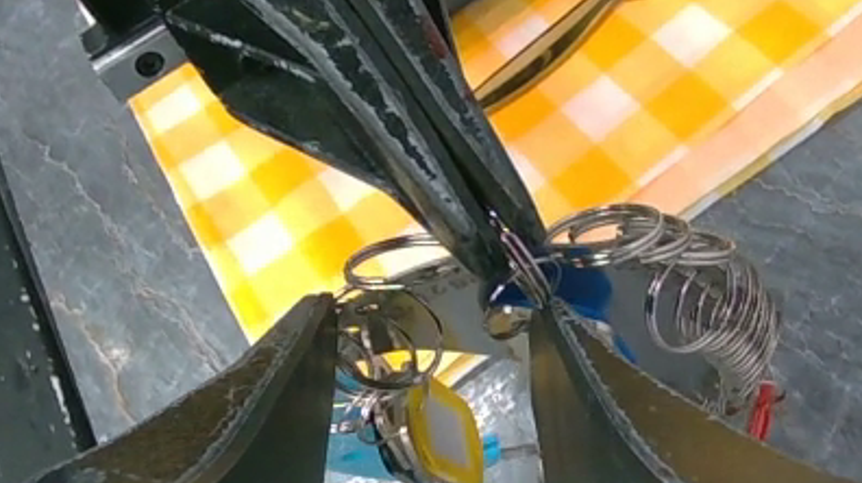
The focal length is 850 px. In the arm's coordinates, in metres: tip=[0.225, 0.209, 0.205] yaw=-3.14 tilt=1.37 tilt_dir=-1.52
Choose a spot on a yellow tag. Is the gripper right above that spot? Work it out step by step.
Yellow tag: at (445, 438)
Where the gripper would land: (445, 333)
Offset right in the image ~ -0.008 m
Offset up in the image ~ -0.011 m
Image right, in the arm's axes = (cos(yaw), sin(yaw)) = (cos(-3.14), sin(-3.14)) = (-1.000, -0.002)
Image up, in the arm's axes = (-sin(yaw), cos(yaw)) = (0.002, -1.000)
Move = offset right * image right + offset up * image up = -0.008 * (-1.000, -0.002) + (-0.011) * (0.002, -1.000) = (0.008, 0.011) m
Target = tip + move = (0.225, 0.209) + (0.008, 0.011) = (0.233, 0.220) m
Length of the move = sqrt(0.008**2 + 0.011**2) = 0.014 m
Lined up (within 0.02 m)? 0.014 < 0.02, so yes
